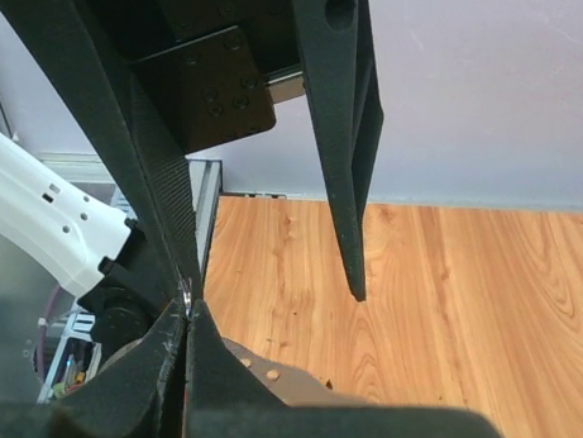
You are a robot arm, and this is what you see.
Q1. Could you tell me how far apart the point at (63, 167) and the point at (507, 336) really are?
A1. 57.1 cm

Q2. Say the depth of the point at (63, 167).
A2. 71.1 cm

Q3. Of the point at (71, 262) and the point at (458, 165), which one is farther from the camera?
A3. the point at (458, 165)

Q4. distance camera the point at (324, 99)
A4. 15.2 cm

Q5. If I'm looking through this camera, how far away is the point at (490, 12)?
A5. 61.0 cm

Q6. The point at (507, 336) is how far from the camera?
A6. 56.3 cm

